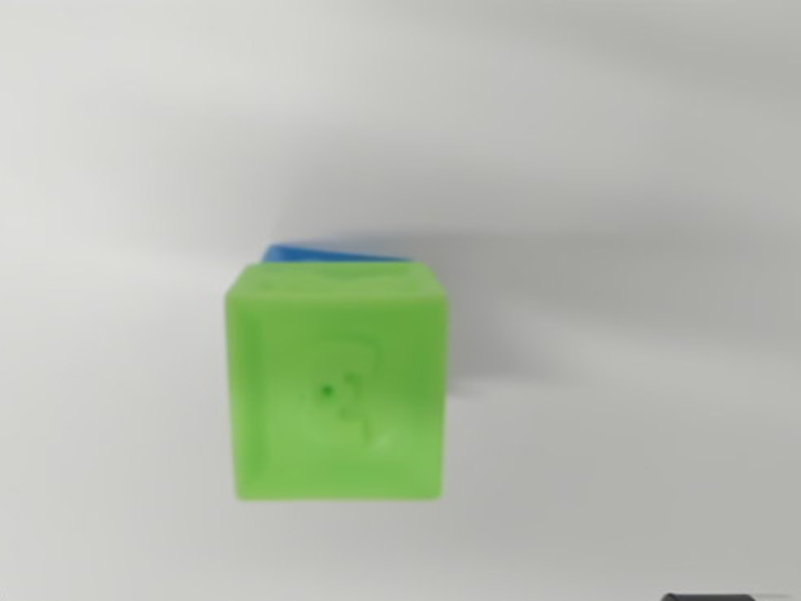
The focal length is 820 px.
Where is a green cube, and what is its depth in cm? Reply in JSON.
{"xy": [337, 346], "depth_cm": 20.4}
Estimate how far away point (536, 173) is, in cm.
29.1
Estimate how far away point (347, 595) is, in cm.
33.9
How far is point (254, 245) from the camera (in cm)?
29.9
